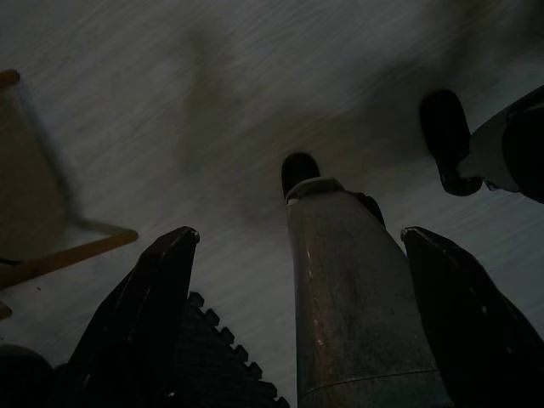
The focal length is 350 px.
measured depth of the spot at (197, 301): 65 centimeters
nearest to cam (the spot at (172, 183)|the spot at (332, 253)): The spot at (332, 253)
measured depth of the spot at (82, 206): 63 centimeters
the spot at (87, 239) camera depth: 64 centimeters
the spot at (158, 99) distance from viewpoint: 58 centimeters
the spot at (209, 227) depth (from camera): 62 centimeters
